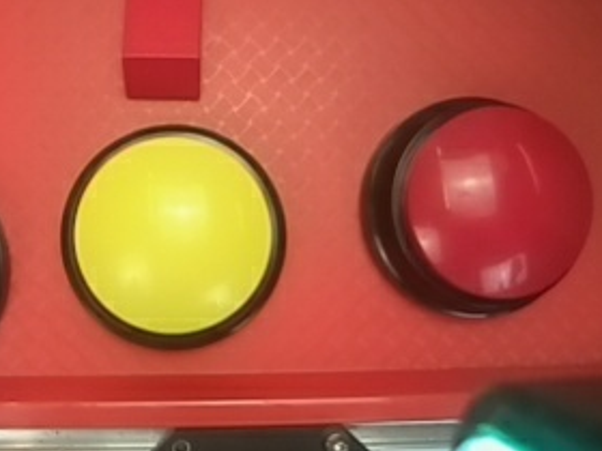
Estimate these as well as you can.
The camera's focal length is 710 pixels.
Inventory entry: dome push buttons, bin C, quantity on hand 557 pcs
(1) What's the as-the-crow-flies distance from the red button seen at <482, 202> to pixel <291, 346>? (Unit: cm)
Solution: 9.1cm
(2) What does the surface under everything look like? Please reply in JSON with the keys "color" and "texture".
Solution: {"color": "red", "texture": "faint crosshatched pattern"}
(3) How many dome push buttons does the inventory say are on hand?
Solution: 557 pcs
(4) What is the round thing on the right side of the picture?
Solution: It is a domed red push button with a black base.
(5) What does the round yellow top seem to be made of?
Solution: It seems to be made of smooth, shiny plastic.
